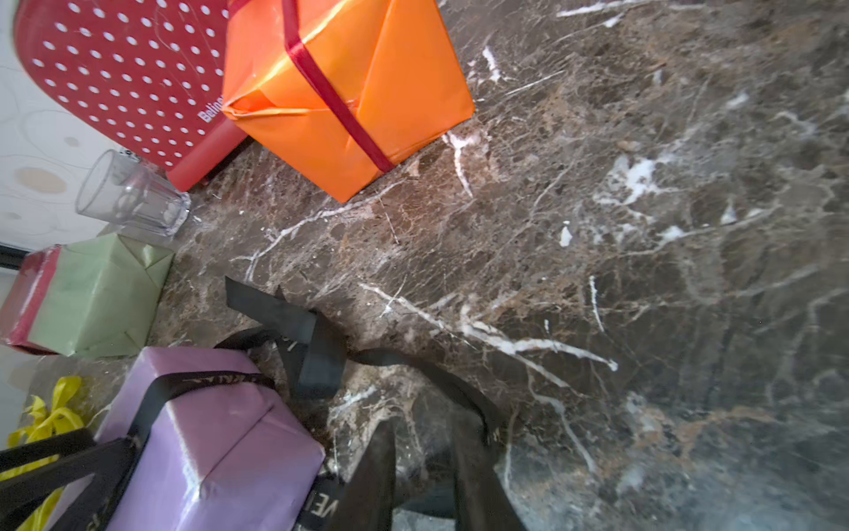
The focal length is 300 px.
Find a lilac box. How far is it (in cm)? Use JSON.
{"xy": [228, 467], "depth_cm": 15.2}
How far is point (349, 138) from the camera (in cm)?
20.9
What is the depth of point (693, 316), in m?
0.136
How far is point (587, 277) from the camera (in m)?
0.161
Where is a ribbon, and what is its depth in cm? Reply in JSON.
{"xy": [305, 63], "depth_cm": 16.7}
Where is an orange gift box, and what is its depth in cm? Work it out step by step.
Position in the image: (346, 89)
Opposite edges: (223, 101), (472, 101)
Size in the image = 472 - 223 = 249 px
Real size ≈ 16.3 cm
Depth = focal length · real size / size in the image = 300 · 16.3 / 249 = 19.6 cm
